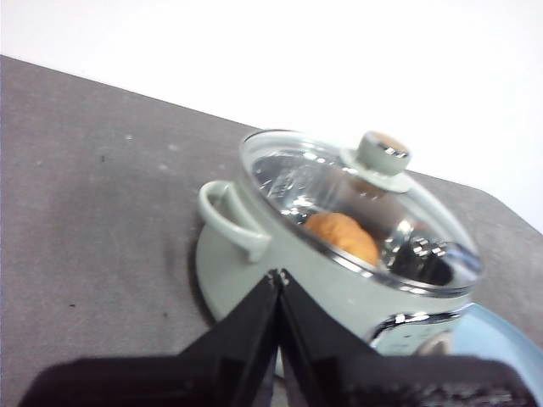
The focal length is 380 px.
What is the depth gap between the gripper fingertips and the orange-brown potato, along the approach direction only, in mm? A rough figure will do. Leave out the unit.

216

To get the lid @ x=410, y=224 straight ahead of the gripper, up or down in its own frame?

down

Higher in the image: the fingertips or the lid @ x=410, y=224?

the lid @ x=410, y=224

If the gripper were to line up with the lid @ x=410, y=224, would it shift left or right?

right

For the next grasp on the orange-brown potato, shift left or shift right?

right

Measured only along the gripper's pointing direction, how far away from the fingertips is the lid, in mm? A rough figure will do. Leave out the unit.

270

